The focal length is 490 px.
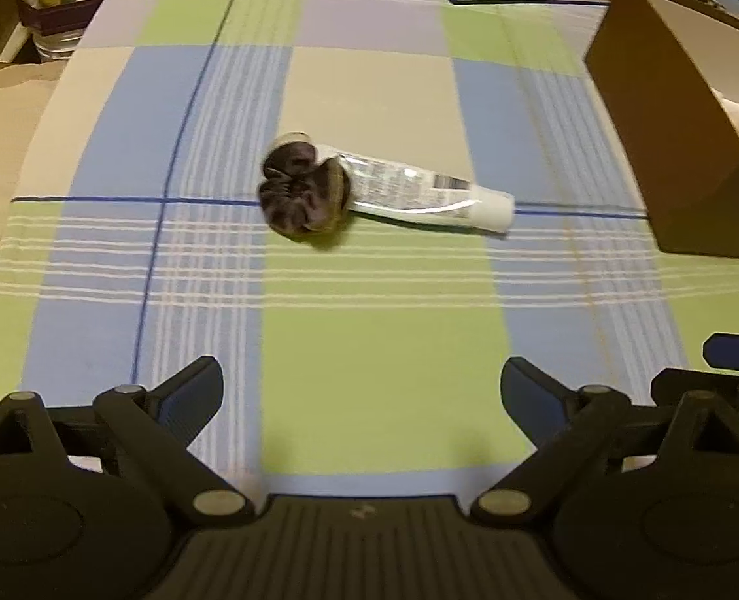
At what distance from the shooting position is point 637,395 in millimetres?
285

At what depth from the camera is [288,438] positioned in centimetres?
24.8

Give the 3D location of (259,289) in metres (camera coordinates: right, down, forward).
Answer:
(-0.065, -0.005, 0.285)

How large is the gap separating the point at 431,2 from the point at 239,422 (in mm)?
448

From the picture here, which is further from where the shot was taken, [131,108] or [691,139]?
[131,108]

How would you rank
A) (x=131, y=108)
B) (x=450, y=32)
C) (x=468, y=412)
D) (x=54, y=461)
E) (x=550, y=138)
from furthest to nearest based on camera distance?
(x=450, y=32) > (x=550, y=138) > (x=131, y=108) > (x=468, y=412) > (x=54, y=461)

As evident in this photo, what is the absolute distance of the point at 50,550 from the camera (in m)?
0.047

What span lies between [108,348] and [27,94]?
2.406 ft

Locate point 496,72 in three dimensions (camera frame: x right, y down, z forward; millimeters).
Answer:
(118, -206, 407)

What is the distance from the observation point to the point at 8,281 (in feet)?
0.842

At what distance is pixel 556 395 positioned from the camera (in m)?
0.112

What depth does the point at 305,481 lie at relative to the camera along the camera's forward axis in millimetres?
239

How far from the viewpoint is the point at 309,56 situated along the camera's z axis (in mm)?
380

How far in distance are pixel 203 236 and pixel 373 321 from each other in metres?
0.118

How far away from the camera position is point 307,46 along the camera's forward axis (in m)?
0.387

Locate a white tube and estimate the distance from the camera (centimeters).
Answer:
[428,198], 31.5 centimeters

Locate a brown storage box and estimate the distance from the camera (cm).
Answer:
(722, 170), 26.5 cm

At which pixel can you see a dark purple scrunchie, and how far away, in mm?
(305, 197), 280 mm

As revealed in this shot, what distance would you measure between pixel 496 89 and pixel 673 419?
383mm

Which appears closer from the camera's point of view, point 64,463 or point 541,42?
point 64,463
